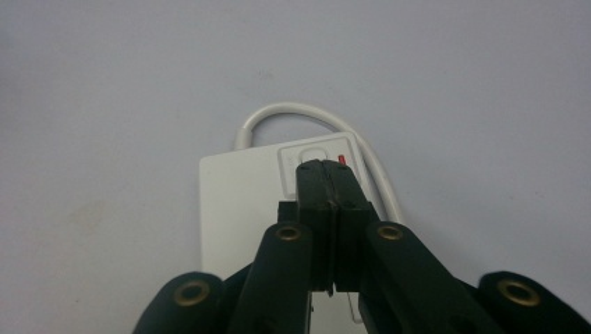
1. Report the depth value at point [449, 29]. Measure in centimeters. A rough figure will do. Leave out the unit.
22
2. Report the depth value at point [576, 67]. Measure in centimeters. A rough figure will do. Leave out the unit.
20
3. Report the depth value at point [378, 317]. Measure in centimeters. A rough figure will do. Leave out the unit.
7
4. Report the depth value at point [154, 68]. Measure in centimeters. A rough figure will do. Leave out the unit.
22
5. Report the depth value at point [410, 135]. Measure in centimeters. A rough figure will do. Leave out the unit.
19
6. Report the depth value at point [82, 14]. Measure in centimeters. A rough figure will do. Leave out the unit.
25
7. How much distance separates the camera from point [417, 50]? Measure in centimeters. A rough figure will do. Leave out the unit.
21
